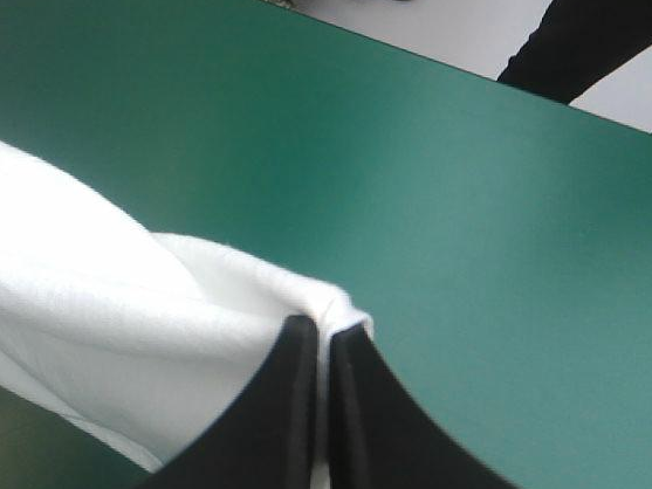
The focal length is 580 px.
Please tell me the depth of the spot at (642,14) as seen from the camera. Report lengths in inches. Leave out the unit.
34.2
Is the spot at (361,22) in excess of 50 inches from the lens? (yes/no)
yes
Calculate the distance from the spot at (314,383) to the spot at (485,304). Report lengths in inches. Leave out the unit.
16.8
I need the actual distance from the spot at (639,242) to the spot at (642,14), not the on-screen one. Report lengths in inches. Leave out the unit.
20.7
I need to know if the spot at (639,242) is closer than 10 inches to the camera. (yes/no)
no
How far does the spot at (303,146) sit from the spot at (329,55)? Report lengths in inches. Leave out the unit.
5.0
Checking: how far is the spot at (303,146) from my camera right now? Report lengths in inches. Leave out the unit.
22.4
